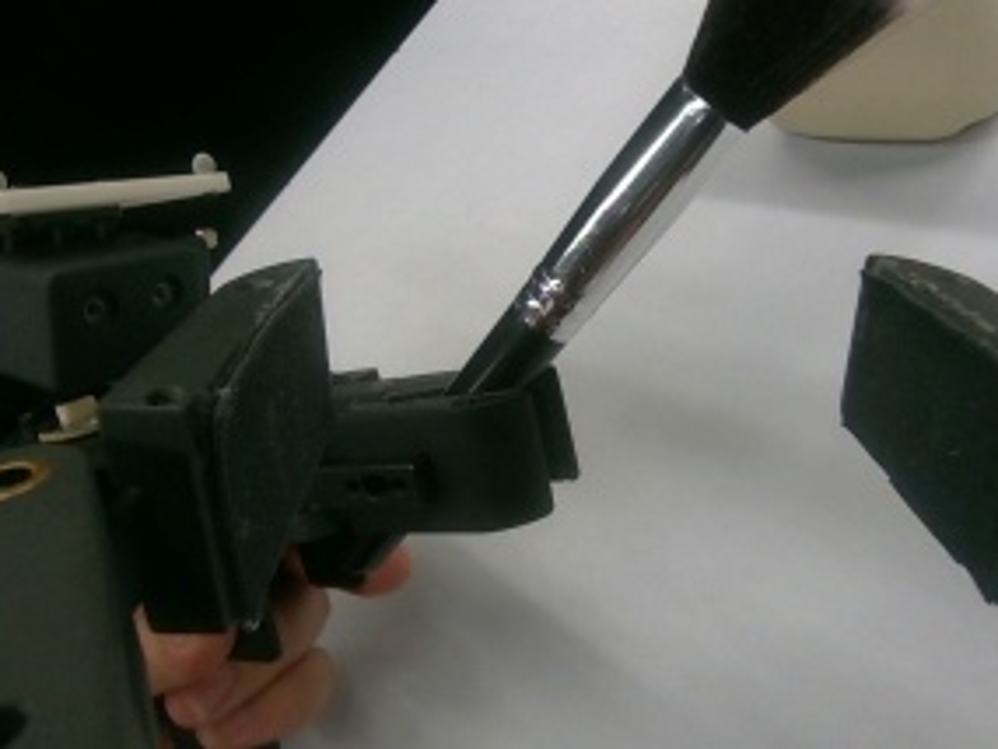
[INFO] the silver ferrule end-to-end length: 0.045 m
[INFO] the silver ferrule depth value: 0.115 m
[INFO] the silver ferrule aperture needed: 0.012 m
